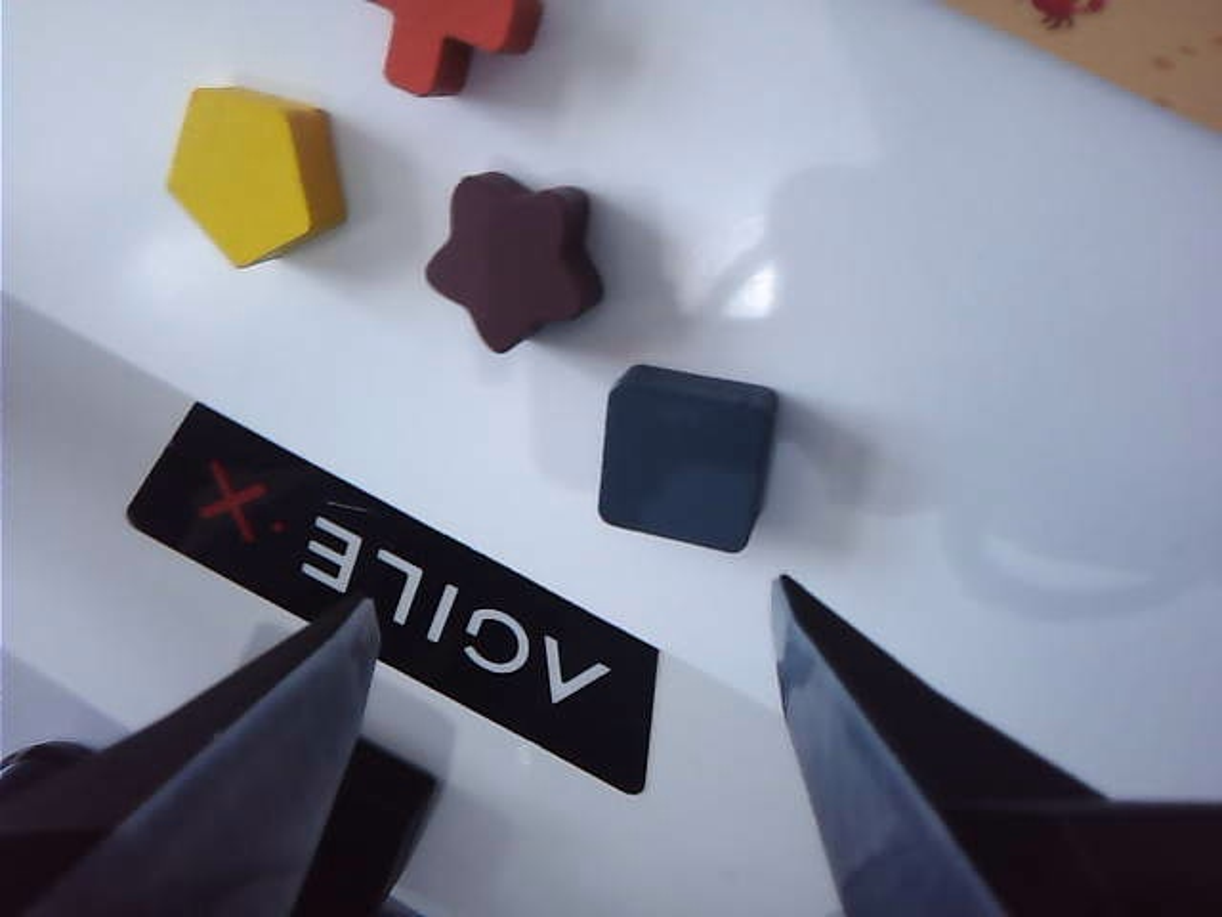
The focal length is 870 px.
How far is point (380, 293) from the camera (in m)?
0.184
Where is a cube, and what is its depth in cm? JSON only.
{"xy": [688, 457], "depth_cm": 16.2}
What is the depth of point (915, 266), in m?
0.149
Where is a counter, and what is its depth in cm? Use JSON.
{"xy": [993, 344], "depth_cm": 15.1}
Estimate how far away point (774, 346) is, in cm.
16.3
